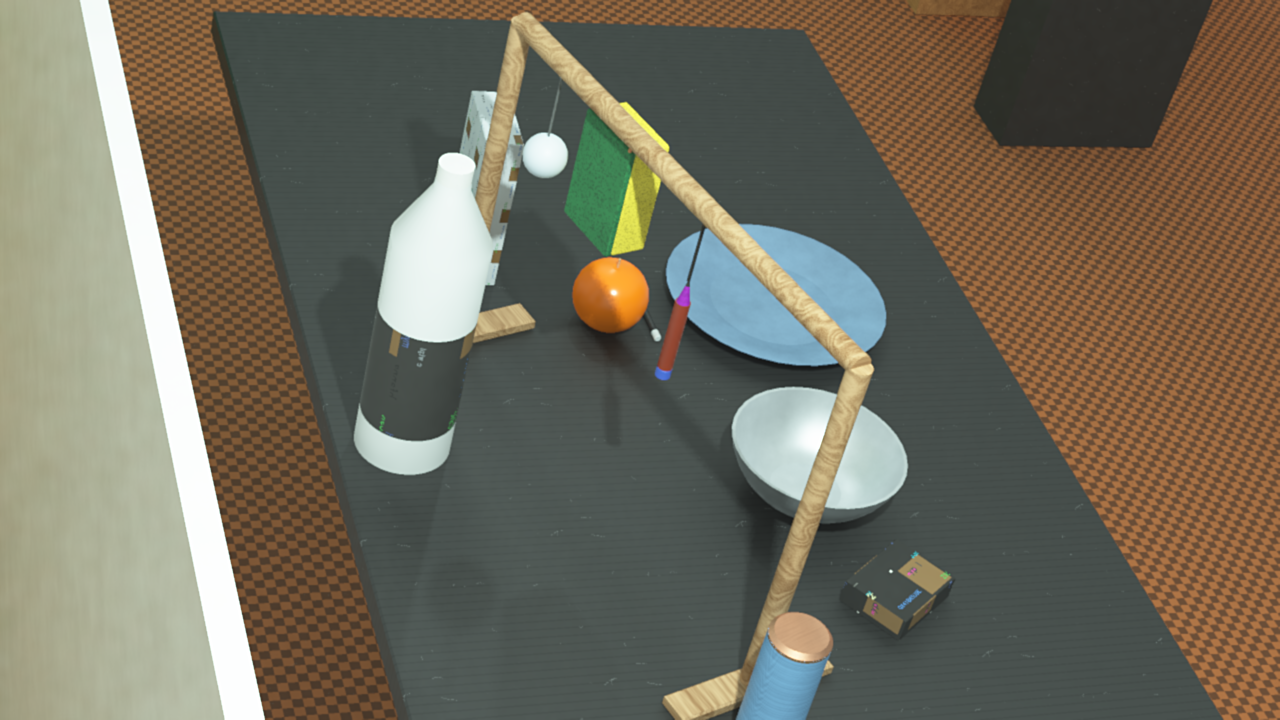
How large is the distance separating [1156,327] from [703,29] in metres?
1.226

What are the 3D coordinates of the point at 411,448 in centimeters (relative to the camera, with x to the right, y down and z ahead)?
(-20.3, 7.9, 206.3)

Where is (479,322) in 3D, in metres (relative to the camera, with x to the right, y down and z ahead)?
(-0.156, -0.037, 2.256)

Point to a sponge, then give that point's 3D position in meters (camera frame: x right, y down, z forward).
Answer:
(612,188), at (-0.023, -0.146, 1.970)

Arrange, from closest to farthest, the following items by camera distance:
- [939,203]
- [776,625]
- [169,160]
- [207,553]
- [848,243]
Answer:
[207,553]
[776,625]
[848,243]
[169,160]
[939,203]

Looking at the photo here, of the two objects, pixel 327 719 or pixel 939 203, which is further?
pixel 939 203

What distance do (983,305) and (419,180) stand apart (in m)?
1.450

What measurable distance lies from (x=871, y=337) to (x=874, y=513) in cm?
25.1

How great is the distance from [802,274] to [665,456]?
14.07 inches

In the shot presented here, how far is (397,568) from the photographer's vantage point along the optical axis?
1987mm

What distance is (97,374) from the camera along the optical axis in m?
1.679

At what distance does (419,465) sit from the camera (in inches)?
81.86

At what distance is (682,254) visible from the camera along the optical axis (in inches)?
94.82

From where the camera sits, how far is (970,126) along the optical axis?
160.78 inches

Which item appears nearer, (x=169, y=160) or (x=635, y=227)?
(x=635, y=227)

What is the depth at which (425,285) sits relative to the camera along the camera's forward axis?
1.950 m

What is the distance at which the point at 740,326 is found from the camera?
2354 mm

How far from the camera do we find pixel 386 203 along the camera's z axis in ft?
7.861

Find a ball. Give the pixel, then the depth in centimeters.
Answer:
(545, 155), 202.9 centimeters
